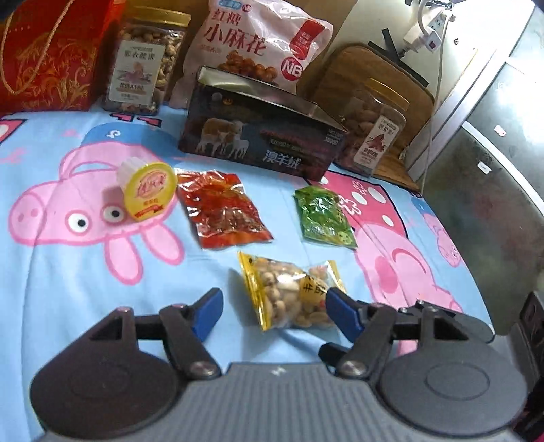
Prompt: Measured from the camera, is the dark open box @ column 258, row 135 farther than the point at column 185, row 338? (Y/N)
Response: Y

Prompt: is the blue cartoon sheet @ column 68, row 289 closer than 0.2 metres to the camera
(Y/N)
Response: Y

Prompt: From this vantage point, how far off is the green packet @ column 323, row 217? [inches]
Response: 11.0 inches

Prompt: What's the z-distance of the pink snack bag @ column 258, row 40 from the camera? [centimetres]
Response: 30.1 centimetres

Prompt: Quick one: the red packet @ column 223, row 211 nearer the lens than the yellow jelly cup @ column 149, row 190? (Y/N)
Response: N

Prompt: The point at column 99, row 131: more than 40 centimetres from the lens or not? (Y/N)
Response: N

